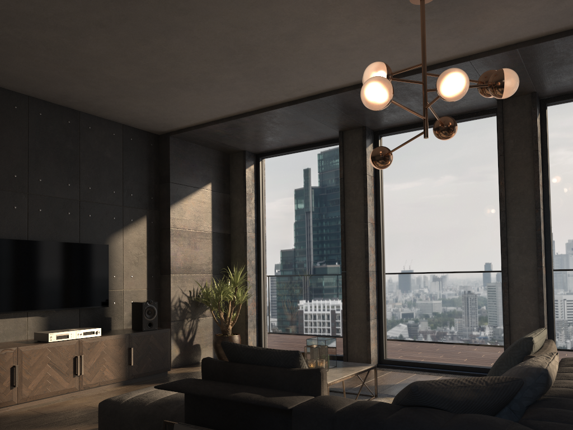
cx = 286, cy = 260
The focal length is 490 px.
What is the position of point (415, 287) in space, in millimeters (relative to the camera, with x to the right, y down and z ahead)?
(1581, 333, 6058)

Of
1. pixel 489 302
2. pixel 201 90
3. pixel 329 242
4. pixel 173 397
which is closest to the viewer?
pixel 173 397

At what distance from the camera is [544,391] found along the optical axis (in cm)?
208

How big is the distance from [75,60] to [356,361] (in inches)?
176

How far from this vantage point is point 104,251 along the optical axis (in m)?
5.70

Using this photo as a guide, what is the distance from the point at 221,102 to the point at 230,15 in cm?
179

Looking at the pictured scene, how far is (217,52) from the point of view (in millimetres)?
4212

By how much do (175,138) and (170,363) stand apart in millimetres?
2939

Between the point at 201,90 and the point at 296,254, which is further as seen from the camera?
the point at 296,254

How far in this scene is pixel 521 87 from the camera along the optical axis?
497 cm

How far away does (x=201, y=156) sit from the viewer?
6917mm

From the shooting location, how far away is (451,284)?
582cm

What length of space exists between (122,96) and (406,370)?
444 cm

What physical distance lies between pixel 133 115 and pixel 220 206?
1.90 meters

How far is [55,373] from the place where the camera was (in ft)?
15.4

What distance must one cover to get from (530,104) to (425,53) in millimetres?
2412

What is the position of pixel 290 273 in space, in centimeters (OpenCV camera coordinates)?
(5, 19, 710)

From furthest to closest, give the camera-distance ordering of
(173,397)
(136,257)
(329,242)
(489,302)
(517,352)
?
(329,242) → (136,257) → (489,302) → (173,397) → (517,352)

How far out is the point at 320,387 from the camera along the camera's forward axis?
2.33m

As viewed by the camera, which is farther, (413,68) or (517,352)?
(413,68)

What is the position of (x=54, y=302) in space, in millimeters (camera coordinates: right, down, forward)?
(-2426, 436, 5169)

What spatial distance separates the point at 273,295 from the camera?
23.8 ft

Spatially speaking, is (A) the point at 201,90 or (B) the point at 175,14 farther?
(A) the point at 201,90
